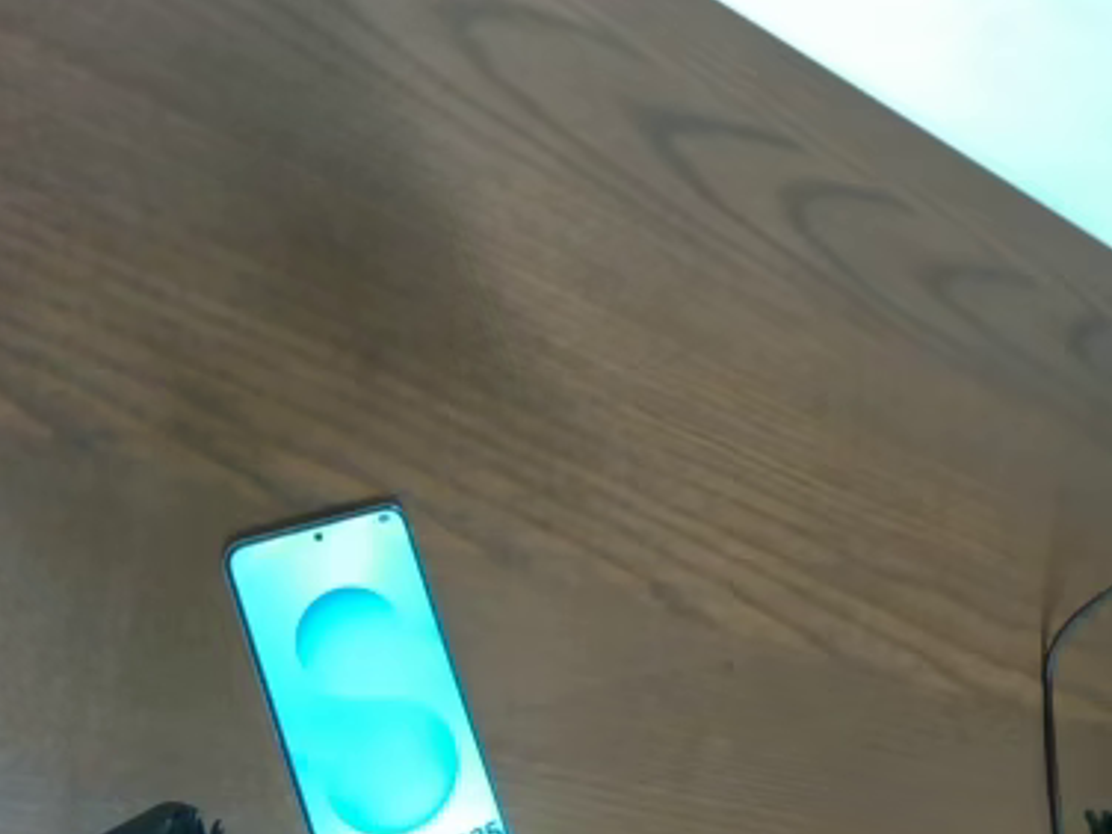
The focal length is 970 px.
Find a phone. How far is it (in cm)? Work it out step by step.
Pixel: (406, 820)
Endpoints: (278, 741), (459, 684)
Apparent span = √((459 − 278)² + (741 − 684)²) = 190 px
Physical span ≈ 6.8 cm
Depth = focal length × physical span ÷ apparent span = 970 × 6.8 ÷ 190 = 34.7 cm
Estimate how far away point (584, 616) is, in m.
0.418
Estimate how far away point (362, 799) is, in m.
0.349
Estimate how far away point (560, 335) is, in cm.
44.1
